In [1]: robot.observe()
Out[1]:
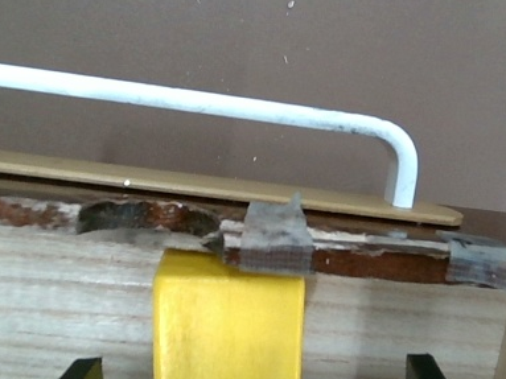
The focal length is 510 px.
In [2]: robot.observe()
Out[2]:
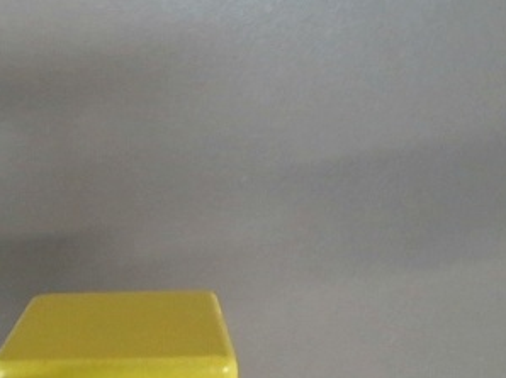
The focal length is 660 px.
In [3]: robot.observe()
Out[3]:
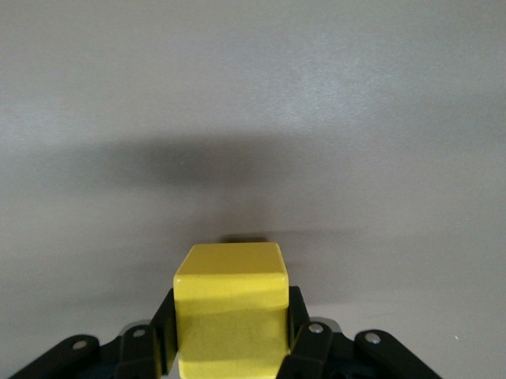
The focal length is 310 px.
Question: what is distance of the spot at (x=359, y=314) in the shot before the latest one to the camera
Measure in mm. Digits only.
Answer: 304

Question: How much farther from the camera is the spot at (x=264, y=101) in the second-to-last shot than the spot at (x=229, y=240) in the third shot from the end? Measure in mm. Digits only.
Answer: 129

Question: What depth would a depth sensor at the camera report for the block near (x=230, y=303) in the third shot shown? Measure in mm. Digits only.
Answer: 130

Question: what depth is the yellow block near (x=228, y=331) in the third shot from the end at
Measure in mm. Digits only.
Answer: 166

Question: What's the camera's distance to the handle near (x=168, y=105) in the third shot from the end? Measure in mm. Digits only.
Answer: 170

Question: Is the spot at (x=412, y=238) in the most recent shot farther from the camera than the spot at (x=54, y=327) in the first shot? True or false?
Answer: false

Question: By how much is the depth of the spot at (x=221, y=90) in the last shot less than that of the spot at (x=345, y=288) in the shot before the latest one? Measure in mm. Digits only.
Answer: 131

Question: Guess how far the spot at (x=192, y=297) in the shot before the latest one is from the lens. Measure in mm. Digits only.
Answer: 169

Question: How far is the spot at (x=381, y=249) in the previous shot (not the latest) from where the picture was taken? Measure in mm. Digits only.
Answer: 298

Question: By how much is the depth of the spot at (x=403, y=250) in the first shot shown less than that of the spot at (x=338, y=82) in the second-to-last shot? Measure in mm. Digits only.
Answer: 132

